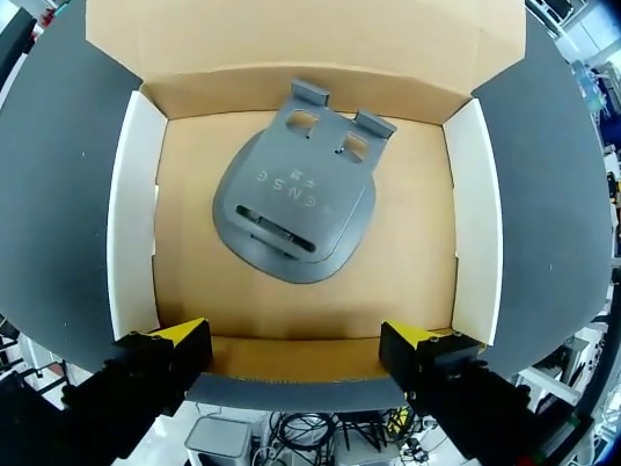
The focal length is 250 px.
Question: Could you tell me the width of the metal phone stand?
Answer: roughly 0.079 m

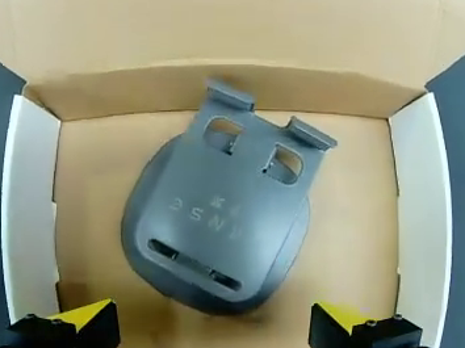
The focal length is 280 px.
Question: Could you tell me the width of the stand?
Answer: roughly 0.079 m

